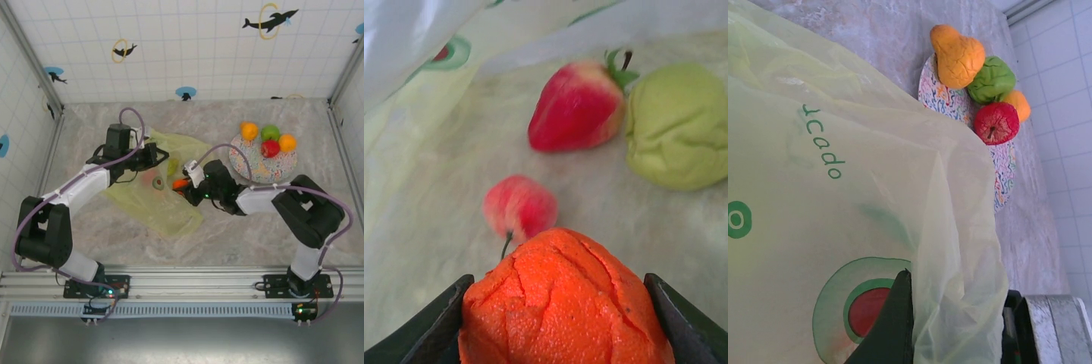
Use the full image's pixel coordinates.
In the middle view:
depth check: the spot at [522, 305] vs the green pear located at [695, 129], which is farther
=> The green pear located at [695, 129]
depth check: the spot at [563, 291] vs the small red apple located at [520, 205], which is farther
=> The small red apple located at [520, 205]
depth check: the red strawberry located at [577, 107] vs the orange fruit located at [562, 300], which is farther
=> The red strawberry
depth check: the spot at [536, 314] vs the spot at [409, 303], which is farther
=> The spot at [409, 303]
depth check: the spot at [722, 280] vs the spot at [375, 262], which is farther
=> The spot at [375, 262]
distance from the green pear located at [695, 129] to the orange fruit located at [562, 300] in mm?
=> 108 mm
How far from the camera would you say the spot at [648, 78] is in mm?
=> 156 mm
